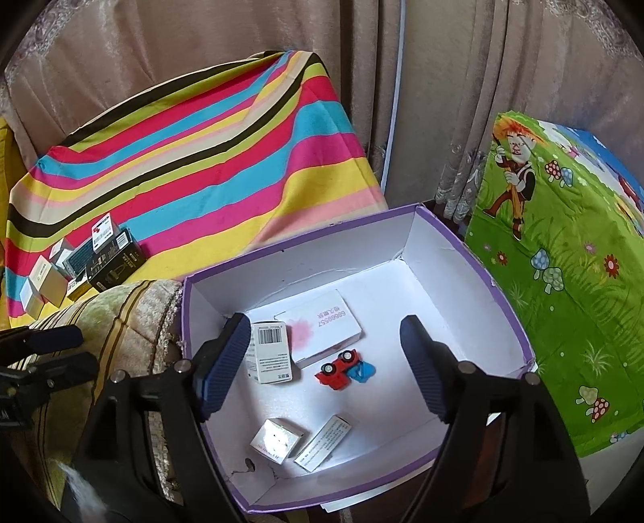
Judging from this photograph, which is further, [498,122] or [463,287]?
[498,122]

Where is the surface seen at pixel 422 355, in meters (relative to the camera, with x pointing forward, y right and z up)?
(0.083, 0.036, -0.040)

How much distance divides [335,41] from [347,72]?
10.5 centimetres

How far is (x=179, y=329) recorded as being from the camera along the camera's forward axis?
0.651 feet

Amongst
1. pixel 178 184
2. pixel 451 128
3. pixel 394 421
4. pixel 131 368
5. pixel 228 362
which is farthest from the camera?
pixel 451 128

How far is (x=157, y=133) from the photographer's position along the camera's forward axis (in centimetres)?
51.4

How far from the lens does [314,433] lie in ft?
0.753

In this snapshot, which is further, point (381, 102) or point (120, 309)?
point (381, 102)

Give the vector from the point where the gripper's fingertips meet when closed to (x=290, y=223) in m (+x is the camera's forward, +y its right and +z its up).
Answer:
(0.135, -0.040, 0.065)

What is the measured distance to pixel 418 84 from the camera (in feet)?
1.963

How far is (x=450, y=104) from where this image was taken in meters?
0.688

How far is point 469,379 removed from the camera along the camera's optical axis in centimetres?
6.2

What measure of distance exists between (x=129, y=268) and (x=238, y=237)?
15.4 cm

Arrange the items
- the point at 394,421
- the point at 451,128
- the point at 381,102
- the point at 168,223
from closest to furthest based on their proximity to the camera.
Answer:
the point at 394,421, the point at 168,223, the point at 381,102, the point at 451,128

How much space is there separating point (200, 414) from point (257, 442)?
206 mm

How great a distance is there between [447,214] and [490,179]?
645 mm

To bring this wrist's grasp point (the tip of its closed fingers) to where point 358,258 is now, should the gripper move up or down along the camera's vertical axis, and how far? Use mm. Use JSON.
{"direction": "up", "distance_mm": 26}

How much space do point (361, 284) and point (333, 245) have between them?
9.1 centimetres

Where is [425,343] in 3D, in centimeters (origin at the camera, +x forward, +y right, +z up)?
(8.6, 3.8, -3.6)

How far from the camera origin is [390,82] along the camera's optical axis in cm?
54.1

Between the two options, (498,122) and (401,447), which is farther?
(498,122)

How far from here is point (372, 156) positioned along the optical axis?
74.0cm

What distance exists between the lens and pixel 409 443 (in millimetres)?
186

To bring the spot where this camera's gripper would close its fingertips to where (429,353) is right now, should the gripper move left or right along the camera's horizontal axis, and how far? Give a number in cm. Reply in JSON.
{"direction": "right", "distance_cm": 3.7}

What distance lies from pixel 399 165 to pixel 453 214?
1.285ft

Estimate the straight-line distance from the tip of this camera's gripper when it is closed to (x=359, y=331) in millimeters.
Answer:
165

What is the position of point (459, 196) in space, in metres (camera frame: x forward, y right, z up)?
(0.946, 0.579, 0.232)
